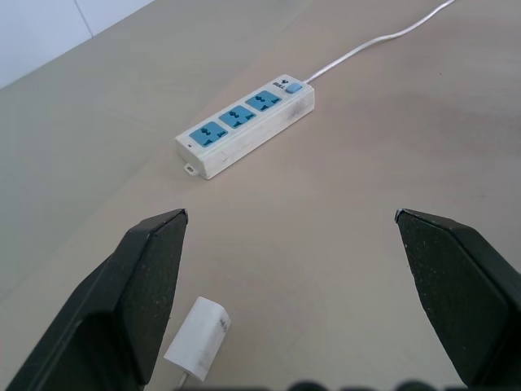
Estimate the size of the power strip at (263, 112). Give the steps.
Actual size ≈ 17.4 cm
Edges: (186, 162), (308, 85)
Size in the image = √((308 - 186)² + (162 - 85)²) = 144 px
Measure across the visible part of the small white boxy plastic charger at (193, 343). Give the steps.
Actual size ≈ 3.0 cm
Edges: (176, 335), (215, 354)
Size in the image = √((215 - 176)² + (354 - 335)²) = 43 px
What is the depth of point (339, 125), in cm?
37.9
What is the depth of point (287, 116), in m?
0.381
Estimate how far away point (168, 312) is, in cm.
8.3
